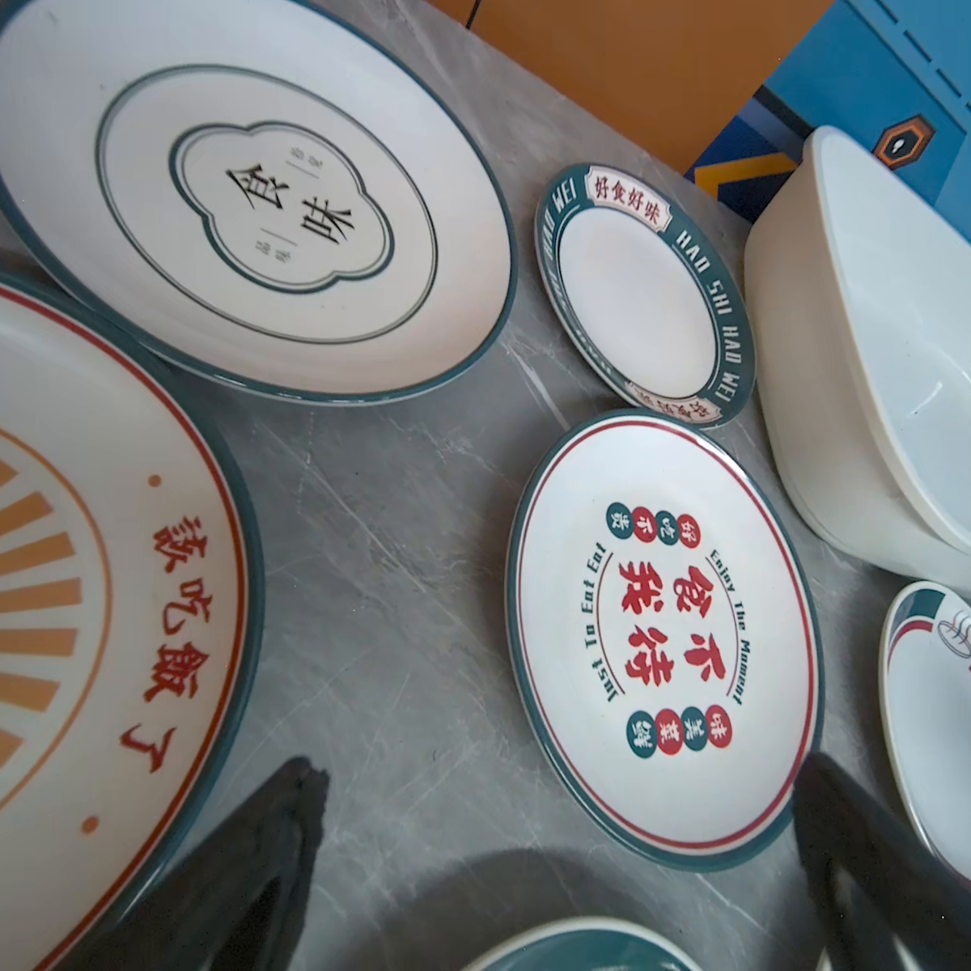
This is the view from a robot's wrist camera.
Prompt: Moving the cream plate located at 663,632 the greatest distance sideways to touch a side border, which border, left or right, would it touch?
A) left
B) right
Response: A

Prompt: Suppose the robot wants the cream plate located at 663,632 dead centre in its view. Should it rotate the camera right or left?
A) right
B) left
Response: A

